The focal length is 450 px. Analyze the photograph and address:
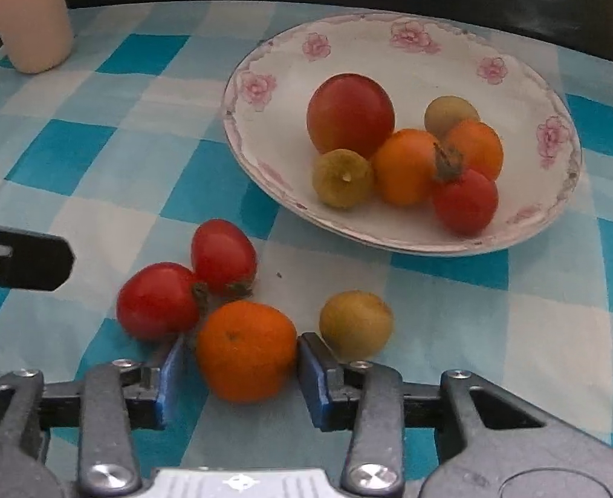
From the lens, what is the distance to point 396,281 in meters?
0.188

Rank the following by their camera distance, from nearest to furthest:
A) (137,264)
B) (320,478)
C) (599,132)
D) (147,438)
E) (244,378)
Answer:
(320,478)
(244,378)
(147,438)
(137,264)
(599,132)

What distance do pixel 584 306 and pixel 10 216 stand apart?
29.2 cm

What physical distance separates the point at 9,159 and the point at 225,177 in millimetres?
143

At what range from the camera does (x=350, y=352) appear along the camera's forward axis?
161 millimetres

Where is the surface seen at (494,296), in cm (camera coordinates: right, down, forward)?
(8.2, 2.0, 18.3)

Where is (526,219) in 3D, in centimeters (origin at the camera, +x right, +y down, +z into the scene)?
(9.2, -1.1, 17.2)

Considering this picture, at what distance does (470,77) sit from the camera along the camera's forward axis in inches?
9.81

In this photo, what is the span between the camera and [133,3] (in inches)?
13.52

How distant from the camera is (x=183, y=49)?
295 mm

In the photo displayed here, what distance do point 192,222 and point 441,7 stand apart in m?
0.246

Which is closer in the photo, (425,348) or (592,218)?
(425,348)

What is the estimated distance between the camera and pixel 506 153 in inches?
8.66

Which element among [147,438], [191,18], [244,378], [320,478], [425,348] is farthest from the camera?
[191,18]

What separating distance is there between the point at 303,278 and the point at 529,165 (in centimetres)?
12.9

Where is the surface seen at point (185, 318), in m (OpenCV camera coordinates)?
(-0.043, 0.025, 0.157)

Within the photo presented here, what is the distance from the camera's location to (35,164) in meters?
0.228

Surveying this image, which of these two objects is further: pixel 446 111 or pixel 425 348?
pixel 446 111

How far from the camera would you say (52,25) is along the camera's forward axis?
0.870ft

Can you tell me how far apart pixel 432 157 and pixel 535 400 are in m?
0.108

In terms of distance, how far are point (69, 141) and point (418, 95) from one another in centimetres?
20.9

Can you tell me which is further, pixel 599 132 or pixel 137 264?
pixel 599 132

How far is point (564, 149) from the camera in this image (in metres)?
0.192
